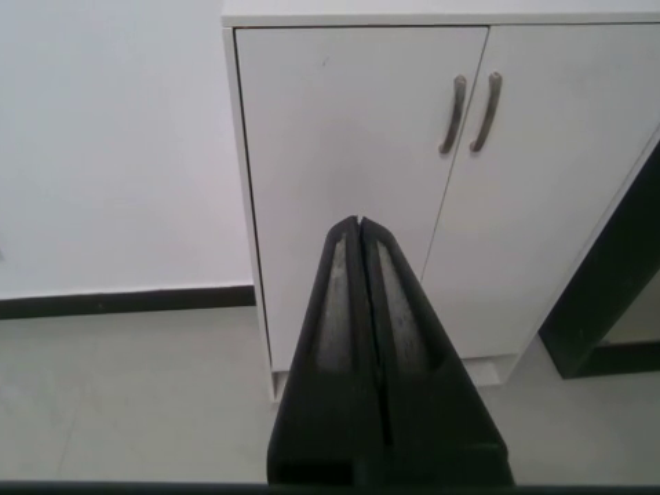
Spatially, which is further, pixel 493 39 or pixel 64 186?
pixel 64 186

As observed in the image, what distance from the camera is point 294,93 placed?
1.658 ft

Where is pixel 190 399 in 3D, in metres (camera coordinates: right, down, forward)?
(-0.333, 0.363, 1.068)

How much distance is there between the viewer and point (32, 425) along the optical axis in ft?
3.312

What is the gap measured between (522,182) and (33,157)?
2.927ft

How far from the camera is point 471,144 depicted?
59.5 centimetres

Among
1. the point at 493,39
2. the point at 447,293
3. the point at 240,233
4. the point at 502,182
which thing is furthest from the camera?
the point at 240,233

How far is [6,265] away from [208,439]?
2.099 ft

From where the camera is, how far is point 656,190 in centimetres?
84.4

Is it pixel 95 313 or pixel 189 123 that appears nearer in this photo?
pixel 189 123

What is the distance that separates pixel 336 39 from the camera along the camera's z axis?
470 mm

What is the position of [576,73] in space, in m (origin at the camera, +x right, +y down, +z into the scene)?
(0.297, -0.209, 0.547)

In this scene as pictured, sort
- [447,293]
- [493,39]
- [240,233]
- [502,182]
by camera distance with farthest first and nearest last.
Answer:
[240,233]
[447,293]
[502,182]
[493,39]

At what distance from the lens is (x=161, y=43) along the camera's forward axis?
0.753 meters

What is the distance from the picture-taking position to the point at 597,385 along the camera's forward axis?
1.165 meters

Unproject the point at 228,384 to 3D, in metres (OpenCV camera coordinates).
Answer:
(-0.251, 0.336, 1.100)

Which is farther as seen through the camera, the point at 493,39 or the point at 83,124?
the point at 83,124

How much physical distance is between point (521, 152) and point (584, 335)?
64.8cm

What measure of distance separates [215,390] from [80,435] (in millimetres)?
308

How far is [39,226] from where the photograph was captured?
0.992m

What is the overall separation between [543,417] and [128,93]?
3.799 feet

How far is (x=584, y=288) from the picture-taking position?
1052 mm

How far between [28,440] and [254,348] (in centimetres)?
53.9
